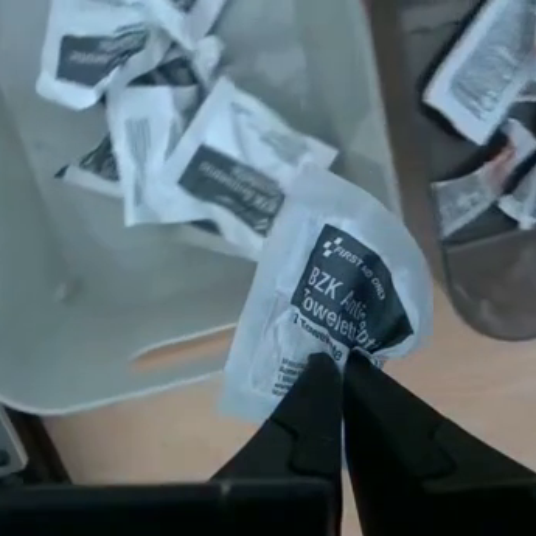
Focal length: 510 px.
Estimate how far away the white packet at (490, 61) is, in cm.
20.0
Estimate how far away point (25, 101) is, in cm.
20.3
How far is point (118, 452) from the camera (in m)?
0.26
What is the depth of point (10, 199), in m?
0.20
